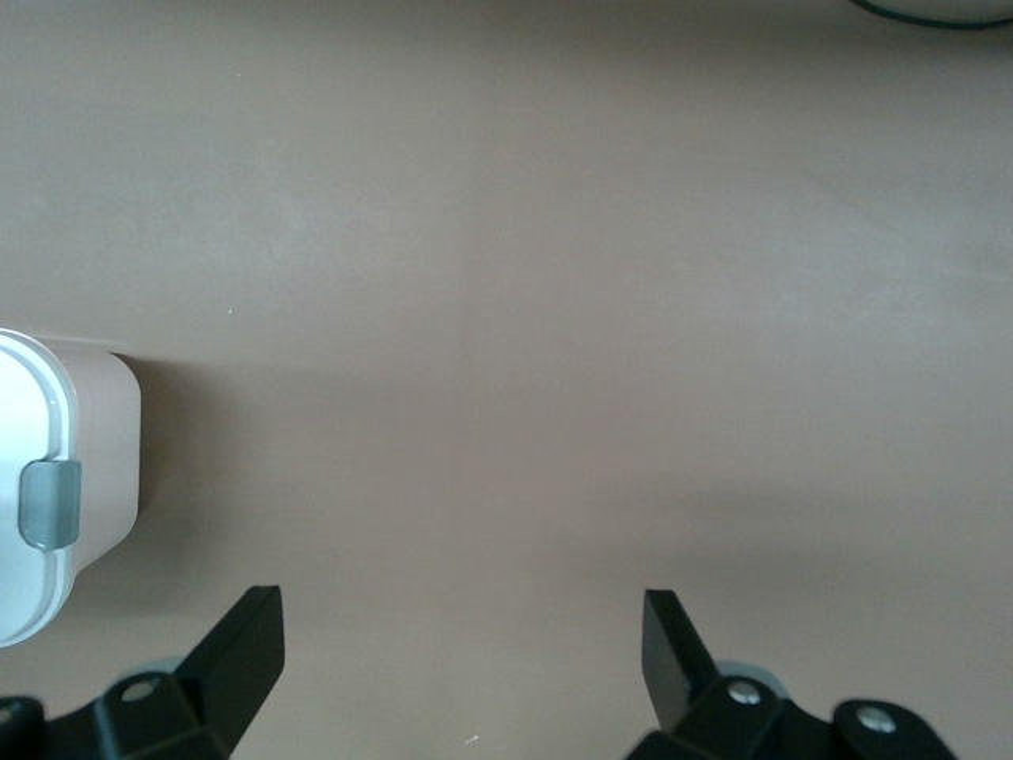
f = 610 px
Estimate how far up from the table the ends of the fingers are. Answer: 43.6 centimetres
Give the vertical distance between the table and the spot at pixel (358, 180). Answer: 0.0 centimetres
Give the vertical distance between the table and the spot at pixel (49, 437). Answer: 14.8 centimetres
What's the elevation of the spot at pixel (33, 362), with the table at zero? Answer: 14.1 centimetres
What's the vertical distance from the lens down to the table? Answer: 59.4 centimetres
